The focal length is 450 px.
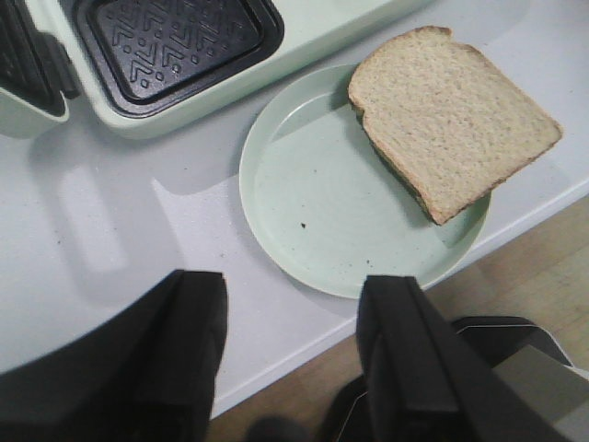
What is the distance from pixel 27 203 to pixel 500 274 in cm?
101.3

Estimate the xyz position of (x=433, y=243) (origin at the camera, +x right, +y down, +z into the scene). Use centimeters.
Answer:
(10.3, 3.2, 33.5)

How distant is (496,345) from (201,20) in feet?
2.861

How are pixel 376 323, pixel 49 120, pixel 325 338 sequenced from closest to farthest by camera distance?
pixel 376 323 < pixel 49 120 < pixel 325 338

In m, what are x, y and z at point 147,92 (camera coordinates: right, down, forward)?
(-0.103, -0.076, 0.318)

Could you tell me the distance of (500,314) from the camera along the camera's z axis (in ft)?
3.446

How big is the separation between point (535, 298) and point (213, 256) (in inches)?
37.89

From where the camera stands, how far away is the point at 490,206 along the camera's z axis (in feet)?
1.058

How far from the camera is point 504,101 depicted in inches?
12.94

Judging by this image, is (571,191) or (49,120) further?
(571,191)

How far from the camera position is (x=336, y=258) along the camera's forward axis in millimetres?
333

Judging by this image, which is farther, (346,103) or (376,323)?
(346,103)

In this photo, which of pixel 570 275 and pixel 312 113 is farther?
pixel 570 275

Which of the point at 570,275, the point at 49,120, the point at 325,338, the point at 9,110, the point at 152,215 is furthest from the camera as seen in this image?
the point at 570,275

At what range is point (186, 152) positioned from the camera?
367 mm

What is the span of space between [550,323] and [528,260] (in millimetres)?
148

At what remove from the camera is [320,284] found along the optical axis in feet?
1.048

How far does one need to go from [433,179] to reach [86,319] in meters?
0.272

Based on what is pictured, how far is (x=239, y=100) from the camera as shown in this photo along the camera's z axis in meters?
0.376

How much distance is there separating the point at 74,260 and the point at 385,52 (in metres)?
0.285

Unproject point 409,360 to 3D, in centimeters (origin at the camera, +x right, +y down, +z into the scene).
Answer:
(2.0, 2.9, 8.1)

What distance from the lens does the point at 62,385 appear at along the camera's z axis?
65 millimetres

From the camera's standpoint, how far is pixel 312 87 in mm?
364
